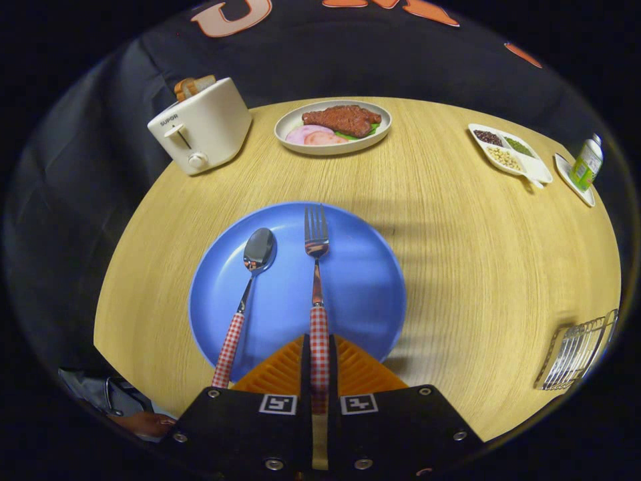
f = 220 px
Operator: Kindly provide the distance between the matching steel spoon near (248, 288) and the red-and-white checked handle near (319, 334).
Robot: 3.9 inches
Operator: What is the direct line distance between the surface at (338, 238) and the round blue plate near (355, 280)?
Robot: 2.1 inches
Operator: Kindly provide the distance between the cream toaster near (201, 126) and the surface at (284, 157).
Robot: 6.1 inches
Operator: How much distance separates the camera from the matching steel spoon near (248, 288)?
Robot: 7.8 inches
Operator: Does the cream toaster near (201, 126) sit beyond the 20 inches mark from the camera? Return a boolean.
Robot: false
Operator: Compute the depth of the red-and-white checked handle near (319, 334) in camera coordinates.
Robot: 5.2 inches
